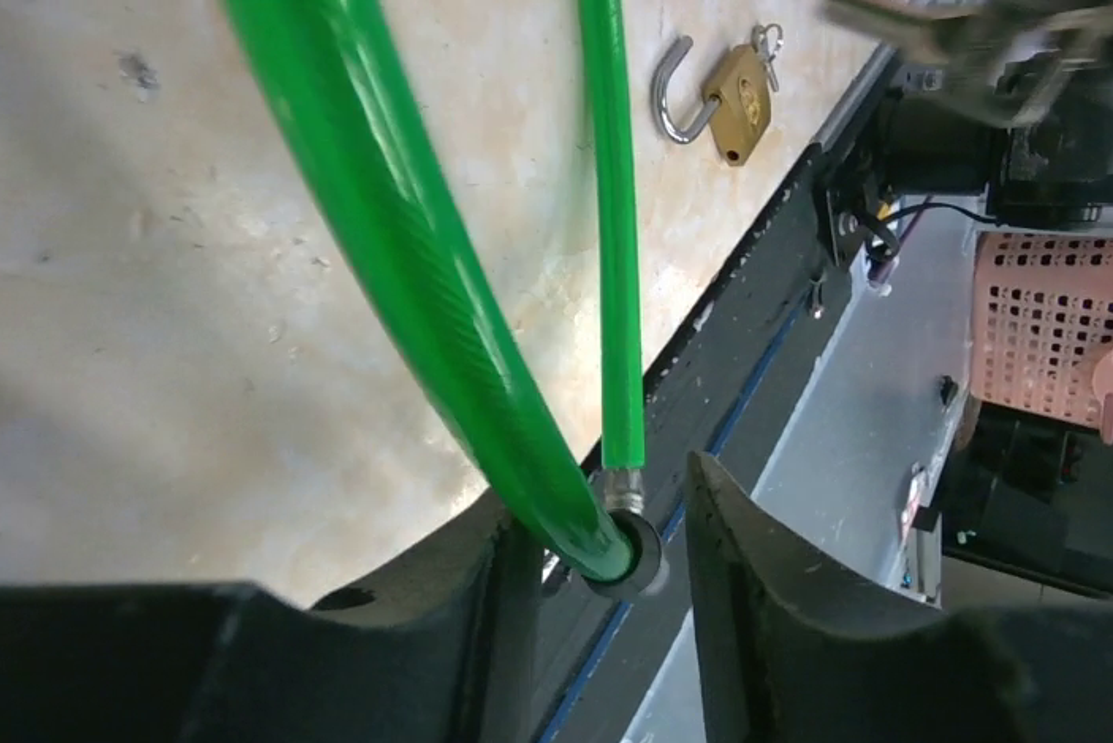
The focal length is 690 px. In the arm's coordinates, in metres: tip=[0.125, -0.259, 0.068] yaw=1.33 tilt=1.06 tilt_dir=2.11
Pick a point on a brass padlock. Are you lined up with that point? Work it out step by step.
Brass padlock: pixel (738, 106)
Spot straight below the gripper: (433, 420)
Gap right in the image ~ 0.149 m
Gap up in the image ~ 0.101 m
Image right, in the arm's axes = (cos(yaw), sin(yaw)) = (cos(1.33), sin(1.33)) = (0.238, 0.971)
Image up, in the arm's axes = (-sin(yaw), cos(yaw)) = (-0.971, 0.238)
Move = gap right * image right + gap up * image up = 0.149 * (0.238, 0.971) + 0.101 * (-0.971, 0.238) = (-0.063, 0.169) m
Goal = tip + move = (0.125, -0.259) + (-0.063, 0.169) = (0.062, -0.090) m
Length of the move = sqrt((-0.063)**2 + 0.169**2) = 0.180 m
Lined up (within 0.02 m)? 0.180 >= 0.02, so no
